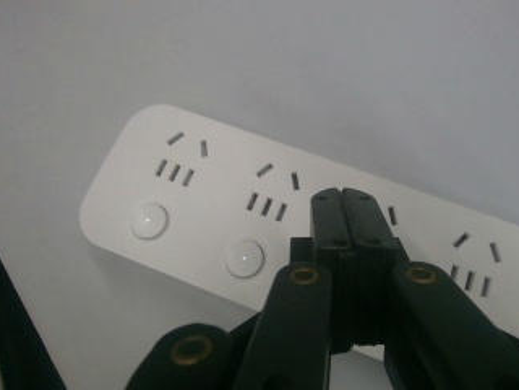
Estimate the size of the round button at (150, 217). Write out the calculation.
Actual size ≈ 1.5 cm
Endpoints: (150, 203), (150, 239)
Size in pixels = 239 - 203 = 36 px
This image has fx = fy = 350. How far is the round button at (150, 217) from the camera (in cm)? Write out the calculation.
Distance = focal length · actual size / size in pixels = 350 · 1.5 / 36 = 14.6 cm
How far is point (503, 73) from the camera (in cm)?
19.7
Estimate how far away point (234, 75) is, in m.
0.199
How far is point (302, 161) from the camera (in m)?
0.150
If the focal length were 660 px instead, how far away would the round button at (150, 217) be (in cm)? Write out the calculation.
Distance = focal length · actual size / size in pixels = 660 · 1.5 / 36 = 27.5 cm
